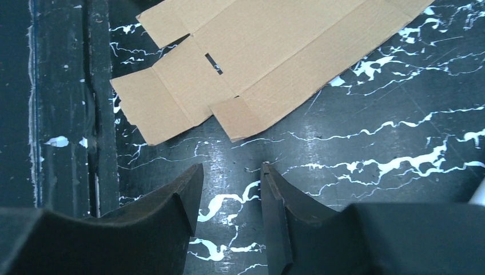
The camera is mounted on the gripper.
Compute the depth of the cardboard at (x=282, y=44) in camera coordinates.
10.1 in
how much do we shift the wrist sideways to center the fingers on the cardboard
2.0 in right
